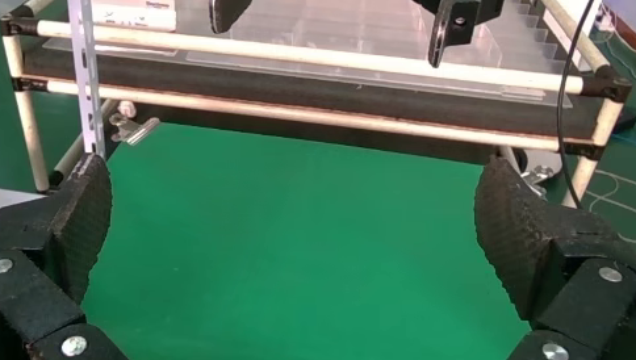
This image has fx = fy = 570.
Answer this for the image: the surface at (369, 168) closer to the camera than the roller rack at pixel (298, 71)? -> yes
Can you tell how far the surface at (507, 105) is from the camera? [inches] -> roughly 42.0 in
What's the depth of the surface at (218, 139) in this frame? [inches] -> roughly 33.9 in
Say the depth of the surface at (71, 62). [inches] -> roughly 43.8 in
Compared with the surface at (539, 4), is the surface at (109, 1) farther from the camera? -> no
